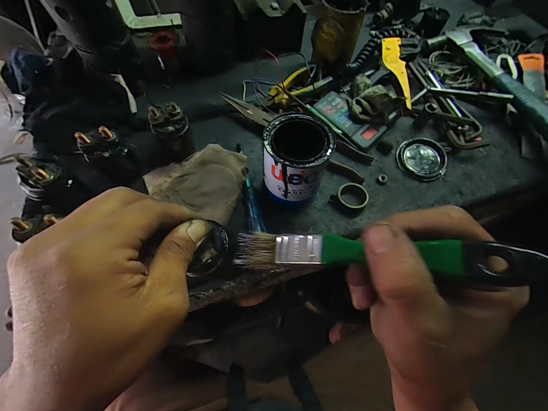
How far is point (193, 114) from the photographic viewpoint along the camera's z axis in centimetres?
41.6

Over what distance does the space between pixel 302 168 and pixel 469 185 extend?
0.30 metres

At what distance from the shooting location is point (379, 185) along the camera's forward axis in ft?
1.24

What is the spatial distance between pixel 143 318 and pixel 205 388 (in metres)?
0.48

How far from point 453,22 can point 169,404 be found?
102.7 cm

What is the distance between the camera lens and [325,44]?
424mm

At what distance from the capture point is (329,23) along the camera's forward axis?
1.288ft

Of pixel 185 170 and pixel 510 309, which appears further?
pixel 185 170

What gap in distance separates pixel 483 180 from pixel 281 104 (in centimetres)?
34.8

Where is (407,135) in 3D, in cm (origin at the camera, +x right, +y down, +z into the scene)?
(23.8, -12.5, 43.1)

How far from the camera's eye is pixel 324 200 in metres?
0.36

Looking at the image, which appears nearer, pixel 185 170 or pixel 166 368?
pixel 185 170

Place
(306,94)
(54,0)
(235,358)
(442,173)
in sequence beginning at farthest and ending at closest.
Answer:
(235,358) > (306,94) > (442,173) > (54,0)

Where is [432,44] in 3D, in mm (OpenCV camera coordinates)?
(329, -335, 501)

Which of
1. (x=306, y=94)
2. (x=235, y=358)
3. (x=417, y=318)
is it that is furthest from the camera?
(x=235, y=358)

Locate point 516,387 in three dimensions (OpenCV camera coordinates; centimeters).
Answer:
(108.2, 81.0, 107.6)

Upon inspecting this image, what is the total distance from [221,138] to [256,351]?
82.6cm

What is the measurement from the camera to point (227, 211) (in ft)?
1.09

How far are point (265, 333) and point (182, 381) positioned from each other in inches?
18.14

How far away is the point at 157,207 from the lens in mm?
152

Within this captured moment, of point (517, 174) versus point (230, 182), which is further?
point (517, 174)

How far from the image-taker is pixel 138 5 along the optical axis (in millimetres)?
490

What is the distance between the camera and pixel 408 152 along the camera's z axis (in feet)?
1.30
